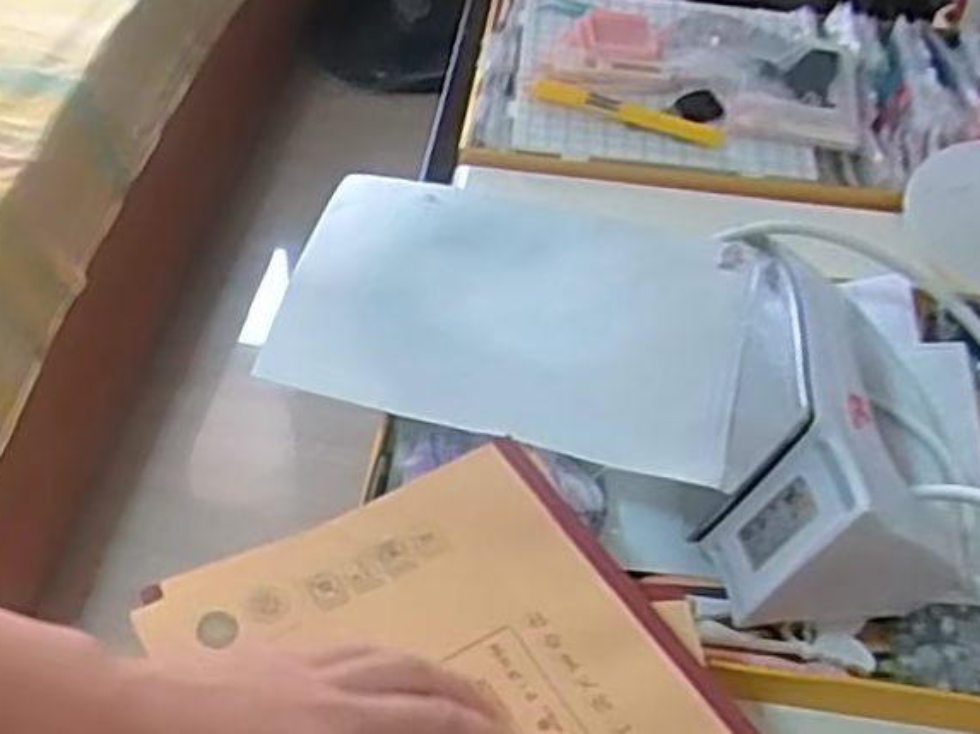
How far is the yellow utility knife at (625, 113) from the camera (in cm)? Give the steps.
Edges: (528, 85), (723, 140)
Physical size across the view ≈ 14.6 cm
Size in the image = √((723 − 528)² + (140 − 85)²) = 203 px
Focal length ≈ 1120 px
Depth = focal length × physical size / size in the image = 1120 × 14.6 / 203 = 80.6 cm
